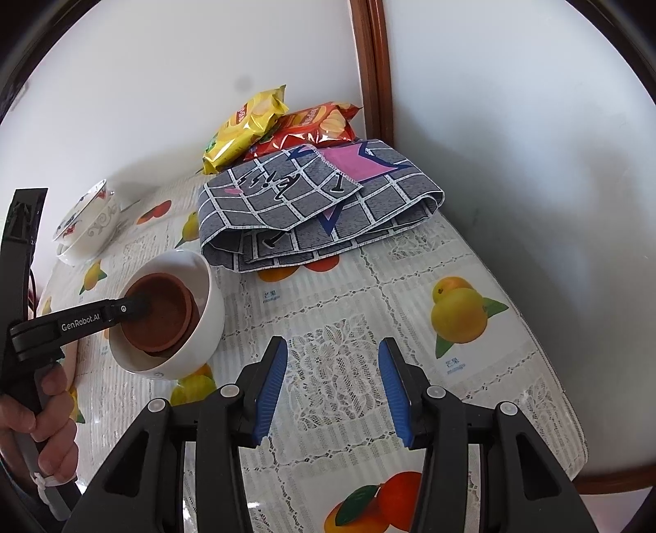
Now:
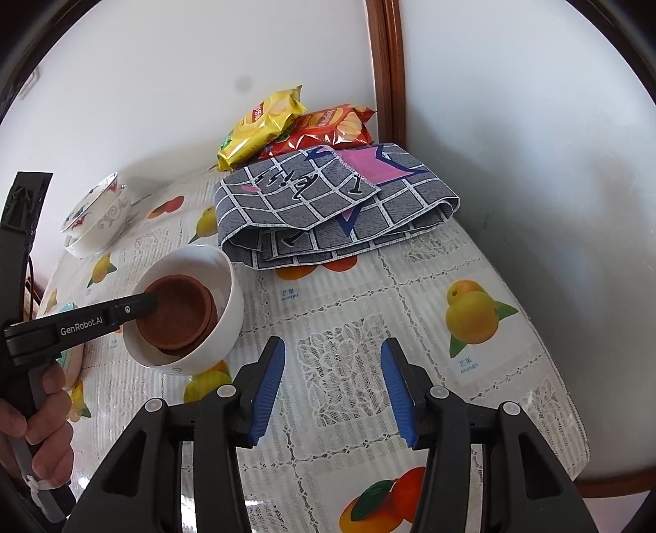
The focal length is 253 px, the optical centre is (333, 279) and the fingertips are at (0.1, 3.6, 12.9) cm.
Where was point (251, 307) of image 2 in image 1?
[233, 310]
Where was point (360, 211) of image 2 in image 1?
[342, 210]
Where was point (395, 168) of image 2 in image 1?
[378, 164]
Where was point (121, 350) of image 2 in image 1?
[111, 356]
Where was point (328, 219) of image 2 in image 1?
[309, 219]
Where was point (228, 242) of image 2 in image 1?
[209, 245]
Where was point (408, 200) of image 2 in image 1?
[390, 196]
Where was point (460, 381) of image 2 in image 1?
[447, 382]
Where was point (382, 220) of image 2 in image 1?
[364, 218]
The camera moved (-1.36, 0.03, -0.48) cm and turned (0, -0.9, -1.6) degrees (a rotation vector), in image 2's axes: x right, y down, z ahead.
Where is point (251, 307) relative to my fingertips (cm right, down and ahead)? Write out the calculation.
In image 1: (233, 310)
Lens distortion: too large to triangulate
Depth ≈ 23.2 cm
Right of the camera ≈ -7.8 cm
Down from the camera ≈ 2.7 cm
From the fingertips = (right, down, depth) - fingertips = (-7.8, 2.7, 23.2) - (0.1, 3.6, 12.9) = (-7.9, -0.9, 10.3) cm
Between the fingers? no
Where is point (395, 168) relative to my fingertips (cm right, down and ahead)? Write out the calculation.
In image 1: (378, 164)
Lens distortion: too large to triangulate
Depth ≈ 28.2 cm
Right of the camera ≈ 7.6 cm
Down from the camera ≈ -13.7 cm
From the fingertips = (right, down, depth) - fingertips = (7.6, -13.7, 28.2) - (0.1, 3.6, 12.9) = (7.5, -17.3, 15.3) cm
Between the fingers? no
